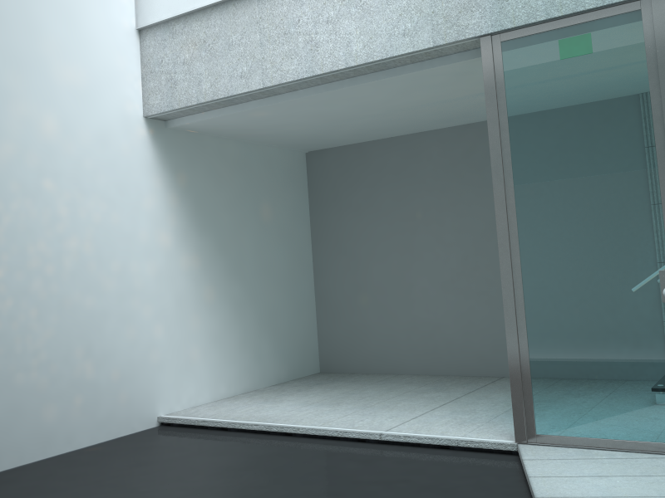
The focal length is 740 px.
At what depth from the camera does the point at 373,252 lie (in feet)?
20.9

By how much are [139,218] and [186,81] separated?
98cm

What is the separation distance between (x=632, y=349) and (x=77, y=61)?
3.59 meters

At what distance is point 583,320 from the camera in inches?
139

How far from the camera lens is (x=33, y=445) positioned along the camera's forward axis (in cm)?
415

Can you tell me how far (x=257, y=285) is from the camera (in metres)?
5.98

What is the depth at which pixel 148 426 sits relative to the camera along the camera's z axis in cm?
489

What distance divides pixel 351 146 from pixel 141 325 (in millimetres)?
2559

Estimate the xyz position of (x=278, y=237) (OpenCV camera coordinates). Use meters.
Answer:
(-0.46, -0.10, 6.27)

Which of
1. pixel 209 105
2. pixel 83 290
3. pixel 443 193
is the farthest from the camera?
pixel 443 193

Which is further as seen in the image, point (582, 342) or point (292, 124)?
point (292, 124)

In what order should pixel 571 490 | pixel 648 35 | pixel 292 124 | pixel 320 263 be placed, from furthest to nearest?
pixel 320 263
pixel 292 124
pixel 648 35
pixel 571 490

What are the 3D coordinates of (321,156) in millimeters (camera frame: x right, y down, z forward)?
(-102, -840, 6637)

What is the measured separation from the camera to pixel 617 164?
11.3ft

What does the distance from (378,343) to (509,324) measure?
2.73m

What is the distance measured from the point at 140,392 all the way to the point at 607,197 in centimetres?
313

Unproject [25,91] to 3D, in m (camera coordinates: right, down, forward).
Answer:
(-1.81, -0.92, 4.23)

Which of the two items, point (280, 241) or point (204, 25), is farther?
point (280, 241)

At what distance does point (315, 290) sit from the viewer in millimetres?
6687

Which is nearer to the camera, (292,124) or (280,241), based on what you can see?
(292,124)

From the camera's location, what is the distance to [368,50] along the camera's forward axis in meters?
4.08

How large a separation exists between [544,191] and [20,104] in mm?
2965

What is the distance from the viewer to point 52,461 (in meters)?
4.14
